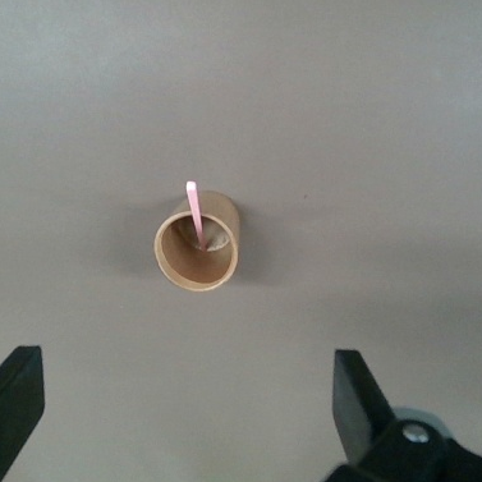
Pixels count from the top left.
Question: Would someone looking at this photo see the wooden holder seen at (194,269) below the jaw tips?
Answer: Nope

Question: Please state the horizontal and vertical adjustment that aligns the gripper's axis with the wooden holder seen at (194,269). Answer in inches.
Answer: 1 to the left, 3 down

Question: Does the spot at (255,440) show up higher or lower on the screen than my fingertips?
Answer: Lower

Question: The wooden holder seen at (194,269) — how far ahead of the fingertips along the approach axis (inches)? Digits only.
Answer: 15

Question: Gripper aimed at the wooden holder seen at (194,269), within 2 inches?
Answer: Nope

